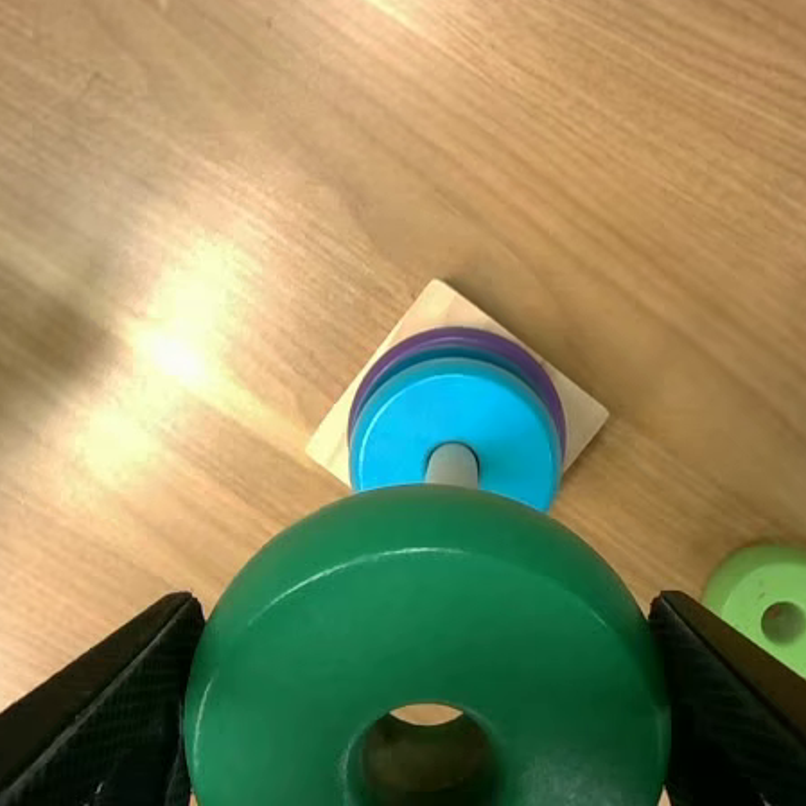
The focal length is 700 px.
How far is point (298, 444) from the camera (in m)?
0.286
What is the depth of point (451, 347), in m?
0.233
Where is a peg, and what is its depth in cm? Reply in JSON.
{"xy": [453, 465], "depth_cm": 18.9}
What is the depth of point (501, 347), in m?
0.240
